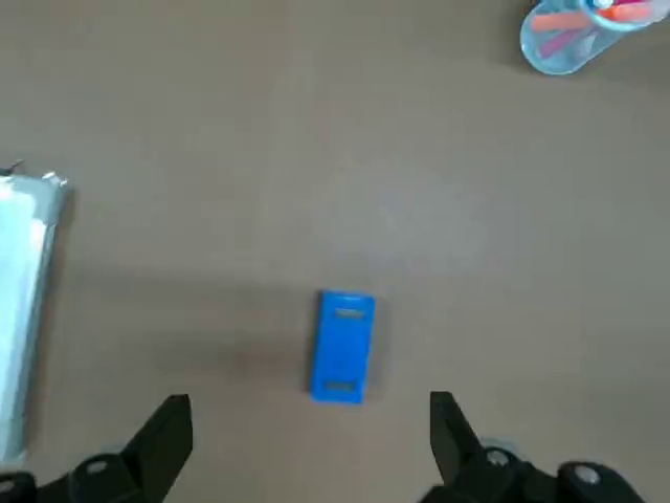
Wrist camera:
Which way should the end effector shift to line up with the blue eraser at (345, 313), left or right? right
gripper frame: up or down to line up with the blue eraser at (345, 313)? down
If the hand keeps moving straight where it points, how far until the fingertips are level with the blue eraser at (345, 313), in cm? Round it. 24 centimetres
